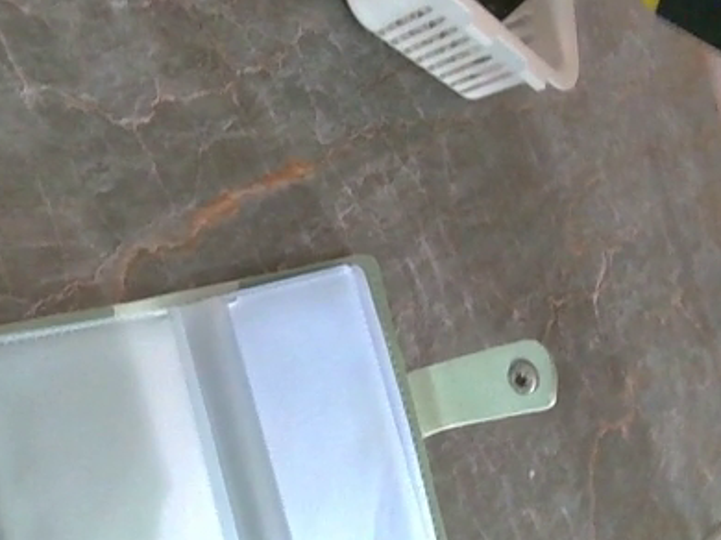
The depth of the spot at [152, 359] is 6.0 inches.
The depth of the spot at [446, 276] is 10.7 inches.
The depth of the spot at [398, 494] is 8.1 inches.
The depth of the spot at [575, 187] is 15.0 inches.
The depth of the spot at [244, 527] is 6.4 inches.
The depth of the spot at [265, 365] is 7.0 inches.
